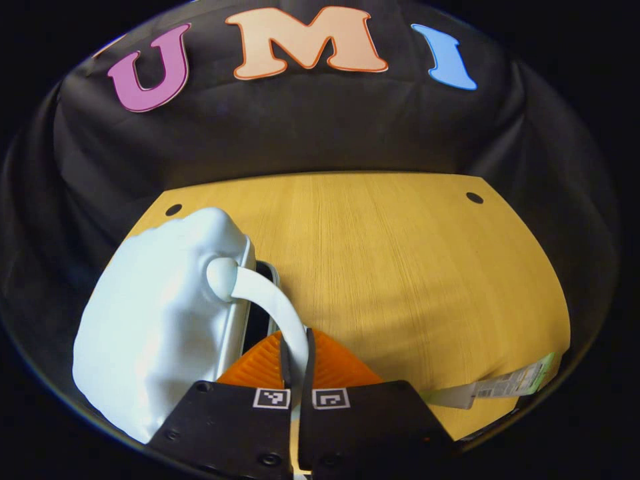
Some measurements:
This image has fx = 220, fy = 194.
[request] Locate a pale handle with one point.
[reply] (268, 300)
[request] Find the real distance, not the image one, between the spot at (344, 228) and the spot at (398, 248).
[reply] 11.2 cm
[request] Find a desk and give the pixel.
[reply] (409, 267)
